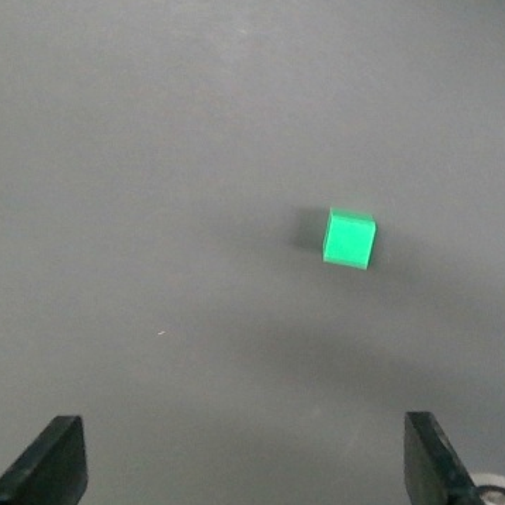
how wide the green cube is?
4 centimeters.
How far does the green cube lie from the point of view of this shot?
45 centimeters.
